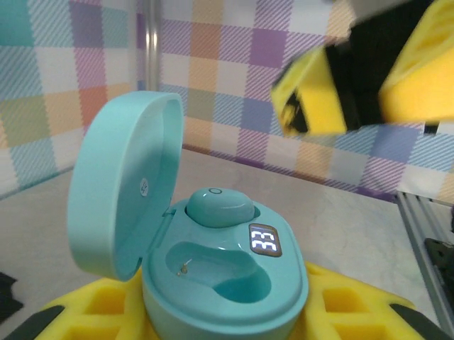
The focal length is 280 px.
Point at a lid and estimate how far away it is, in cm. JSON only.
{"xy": [126, 132], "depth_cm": 4.8}
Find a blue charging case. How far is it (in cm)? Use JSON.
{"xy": [224, 276], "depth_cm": 6.6}
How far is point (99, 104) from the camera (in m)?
0.70
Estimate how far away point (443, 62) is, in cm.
9.4
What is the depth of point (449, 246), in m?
0.50
